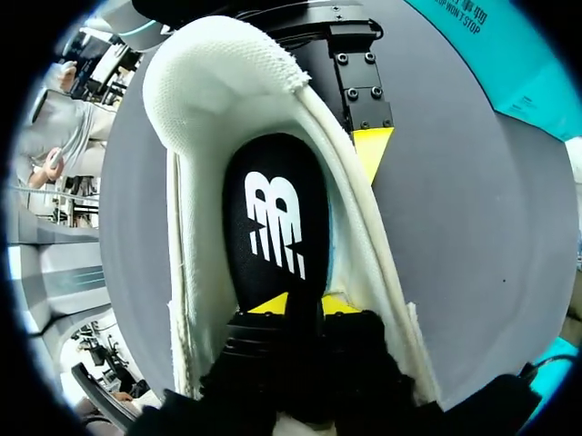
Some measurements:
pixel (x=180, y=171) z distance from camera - 6 centimeters
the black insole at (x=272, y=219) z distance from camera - 9 centimeters
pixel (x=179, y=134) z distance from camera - 5 centimeters
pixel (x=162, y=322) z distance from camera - 17 centimeters
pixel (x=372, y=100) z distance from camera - 7 centimeters
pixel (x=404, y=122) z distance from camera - 12 centimeters
